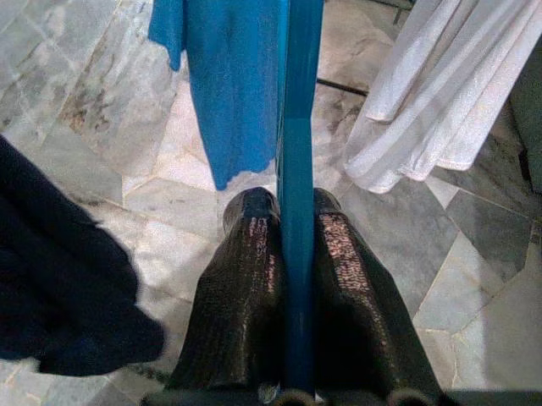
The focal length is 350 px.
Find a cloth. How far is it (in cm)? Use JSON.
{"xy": [441, 88], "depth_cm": 53.4}
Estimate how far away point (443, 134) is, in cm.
55.3
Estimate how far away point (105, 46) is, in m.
1.164
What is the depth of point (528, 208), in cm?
98.5
